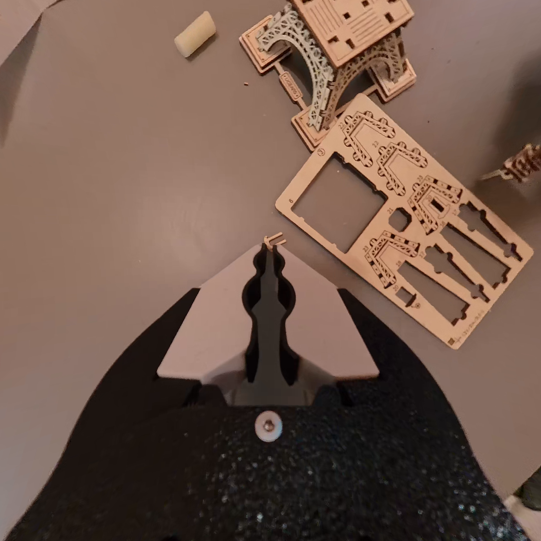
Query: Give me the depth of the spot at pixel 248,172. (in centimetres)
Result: 15.2 cm
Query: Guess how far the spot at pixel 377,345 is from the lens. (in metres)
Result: 0.073 m
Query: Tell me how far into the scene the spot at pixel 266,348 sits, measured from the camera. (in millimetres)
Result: 159 mm
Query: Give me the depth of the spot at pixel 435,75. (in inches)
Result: 6.0 in
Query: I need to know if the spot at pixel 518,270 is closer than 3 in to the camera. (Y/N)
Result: N
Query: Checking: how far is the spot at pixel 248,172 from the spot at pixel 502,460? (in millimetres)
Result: 284 mm
